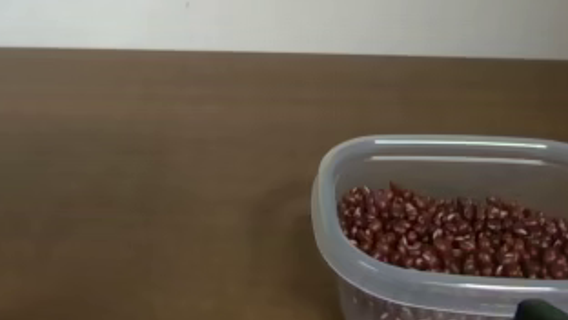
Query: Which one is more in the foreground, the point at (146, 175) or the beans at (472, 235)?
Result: The beans at (472, 235).
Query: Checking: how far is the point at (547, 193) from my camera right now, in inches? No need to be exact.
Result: 14 inches.
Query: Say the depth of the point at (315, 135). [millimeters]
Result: 490 millimeters.
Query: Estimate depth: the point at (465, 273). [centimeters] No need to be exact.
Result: 30 centimeters.
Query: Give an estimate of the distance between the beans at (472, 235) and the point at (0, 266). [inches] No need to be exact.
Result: 11 inches.
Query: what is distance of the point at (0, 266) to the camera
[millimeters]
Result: 346 millimeters.
